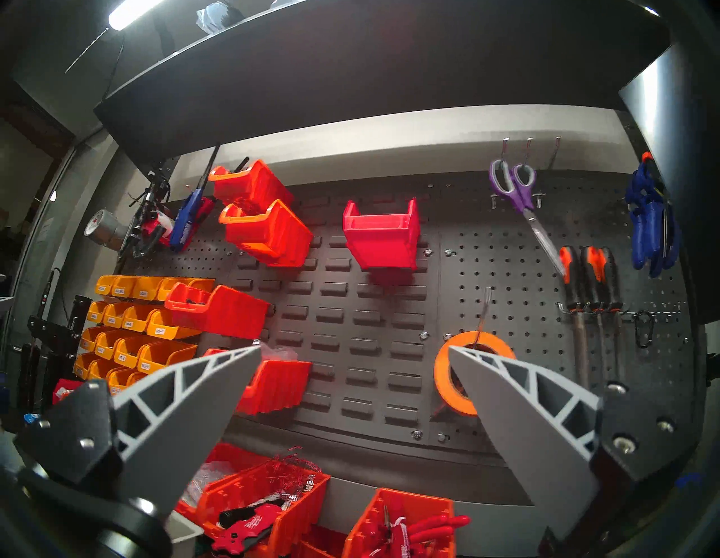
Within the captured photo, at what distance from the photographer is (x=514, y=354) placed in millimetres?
397

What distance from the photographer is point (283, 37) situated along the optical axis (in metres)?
0.470

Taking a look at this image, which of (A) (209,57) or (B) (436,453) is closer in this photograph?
(B) (436,453)

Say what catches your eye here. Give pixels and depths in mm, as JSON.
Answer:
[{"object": "pegboard", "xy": [370, 350], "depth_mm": 463}]

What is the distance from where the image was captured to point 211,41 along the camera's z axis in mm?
476

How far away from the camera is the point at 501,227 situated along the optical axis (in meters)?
0.474

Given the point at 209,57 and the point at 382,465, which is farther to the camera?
the point at 209,57

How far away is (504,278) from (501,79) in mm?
411

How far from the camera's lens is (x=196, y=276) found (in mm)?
644

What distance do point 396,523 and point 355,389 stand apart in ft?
0.668

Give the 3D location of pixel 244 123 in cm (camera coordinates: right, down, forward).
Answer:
(-29.7, -41.3, 69.2)

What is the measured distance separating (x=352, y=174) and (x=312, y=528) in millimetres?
779

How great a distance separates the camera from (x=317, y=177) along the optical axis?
0.802 meters

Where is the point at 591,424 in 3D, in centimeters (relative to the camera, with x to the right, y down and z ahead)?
(5.6, 3.5, 5.3)

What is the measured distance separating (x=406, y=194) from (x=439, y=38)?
29.9cm

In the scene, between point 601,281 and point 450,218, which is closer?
point 601,281

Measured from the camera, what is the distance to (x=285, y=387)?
40.5 cm

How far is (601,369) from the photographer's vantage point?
342 mm
